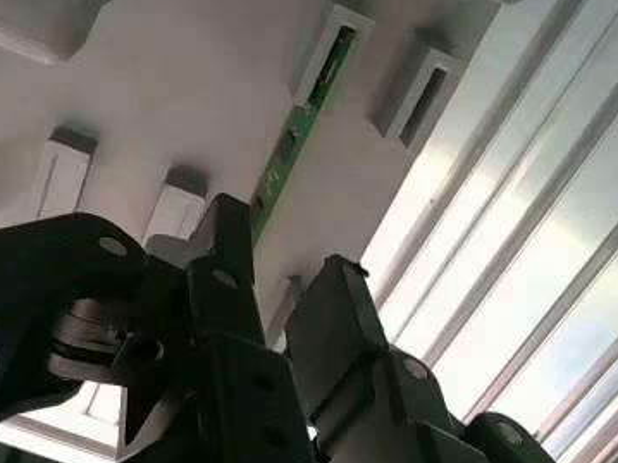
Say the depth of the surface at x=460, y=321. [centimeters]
Around 32.5 cm.
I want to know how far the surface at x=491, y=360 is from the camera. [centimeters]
33.6 cm, roughly.
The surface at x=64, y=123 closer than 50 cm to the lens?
yes
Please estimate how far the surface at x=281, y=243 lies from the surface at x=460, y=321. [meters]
I'd say 0.096 m.
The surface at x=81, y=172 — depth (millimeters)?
That's 260 mm.
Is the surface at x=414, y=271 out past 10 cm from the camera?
yes
